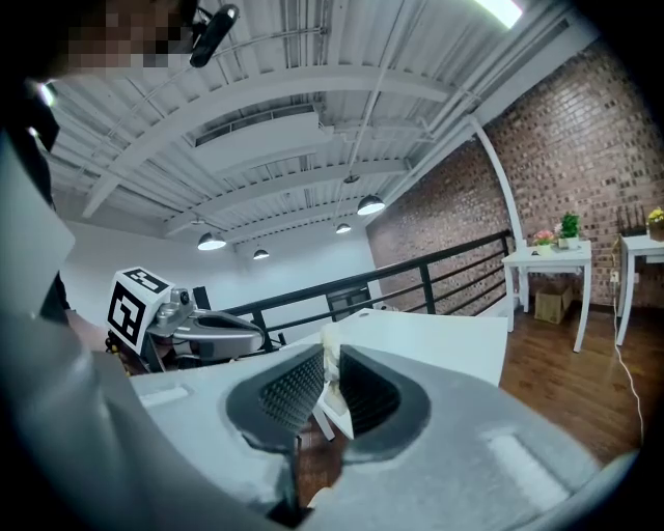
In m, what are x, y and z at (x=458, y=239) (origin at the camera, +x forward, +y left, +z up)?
(2.290, -2.151, 0.493)

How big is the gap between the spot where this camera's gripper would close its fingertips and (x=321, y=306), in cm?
599.7

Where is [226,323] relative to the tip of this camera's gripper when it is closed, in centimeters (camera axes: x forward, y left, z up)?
(7.5, 13.7, -2.2)

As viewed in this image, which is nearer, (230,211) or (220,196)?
(220,196)

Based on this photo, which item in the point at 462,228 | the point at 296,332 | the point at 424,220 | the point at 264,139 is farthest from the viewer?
the point at 296,332

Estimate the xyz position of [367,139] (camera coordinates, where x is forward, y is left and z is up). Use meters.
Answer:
(1.923, -0.502, 1.895)

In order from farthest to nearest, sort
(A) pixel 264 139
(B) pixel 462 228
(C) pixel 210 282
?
1. (C) pixel 210 282
2. (B) pixel 462 228
3. (A) pixel 264 139

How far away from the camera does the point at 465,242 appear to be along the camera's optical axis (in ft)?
7.055

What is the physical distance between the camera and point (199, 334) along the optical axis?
0.434 feet

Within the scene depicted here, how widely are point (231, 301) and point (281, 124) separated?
5.311m

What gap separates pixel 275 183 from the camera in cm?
254.9

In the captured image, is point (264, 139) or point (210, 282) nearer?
point (264, 139)

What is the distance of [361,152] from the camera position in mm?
2463

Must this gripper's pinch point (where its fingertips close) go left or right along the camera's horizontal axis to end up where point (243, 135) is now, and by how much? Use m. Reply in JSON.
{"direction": "left", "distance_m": 0.902}

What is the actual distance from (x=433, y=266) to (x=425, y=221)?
97.1cm

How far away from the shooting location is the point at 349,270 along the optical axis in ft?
19.305

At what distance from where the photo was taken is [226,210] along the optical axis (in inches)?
99.58

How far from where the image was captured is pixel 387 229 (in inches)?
186.36

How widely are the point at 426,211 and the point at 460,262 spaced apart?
4.050ft

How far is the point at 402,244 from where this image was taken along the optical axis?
4134mm

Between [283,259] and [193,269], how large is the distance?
293.4 centimetres

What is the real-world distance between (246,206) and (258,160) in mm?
2051

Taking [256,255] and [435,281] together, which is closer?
[435,281]

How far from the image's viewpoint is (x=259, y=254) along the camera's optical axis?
4.668 metres

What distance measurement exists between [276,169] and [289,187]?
38.7 centimetres

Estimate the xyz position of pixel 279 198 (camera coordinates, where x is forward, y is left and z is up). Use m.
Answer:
(3.451, 1.285, 1.637)

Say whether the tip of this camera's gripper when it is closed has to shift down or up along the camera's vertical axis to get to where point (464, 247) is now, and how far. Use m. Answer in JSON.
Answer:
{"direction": "up", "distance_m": 0.247}
